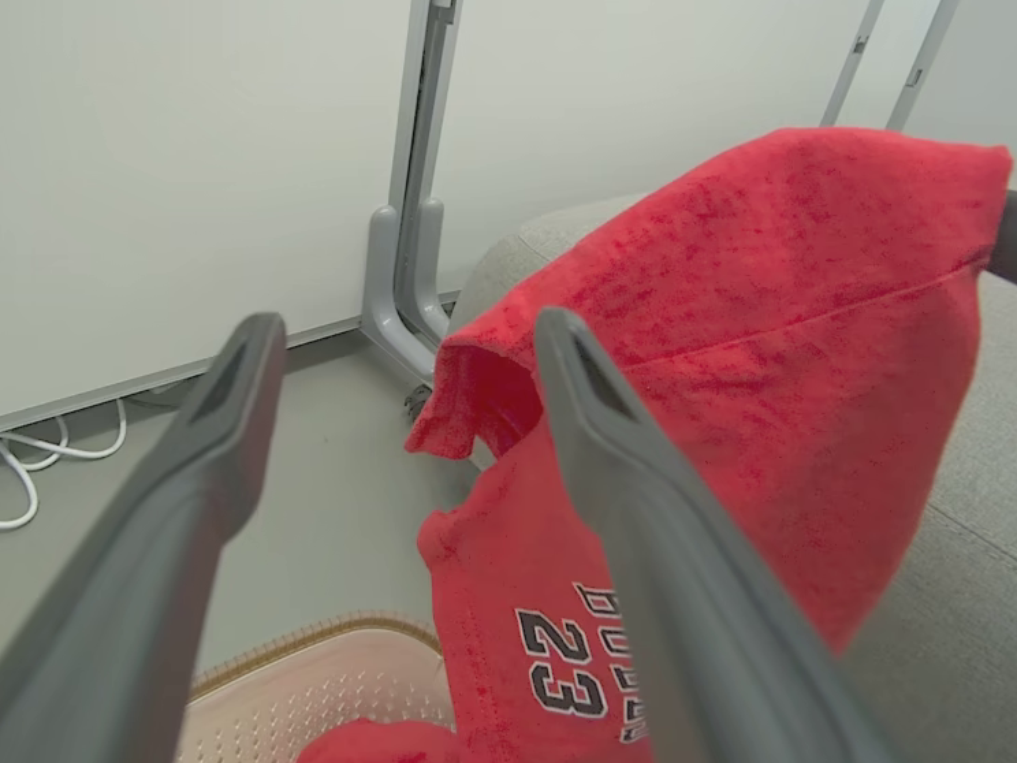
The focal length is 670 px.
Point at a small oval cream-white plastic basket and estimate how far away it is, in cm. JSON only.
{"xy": [356, 669], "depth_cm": 46.1}
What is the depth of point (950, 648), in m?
0.335
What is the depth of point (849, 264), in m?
0.170
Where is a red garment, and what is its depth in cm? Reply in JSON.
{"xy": [768, 290], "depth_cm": 18.0}
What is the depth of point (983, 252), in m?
0.155
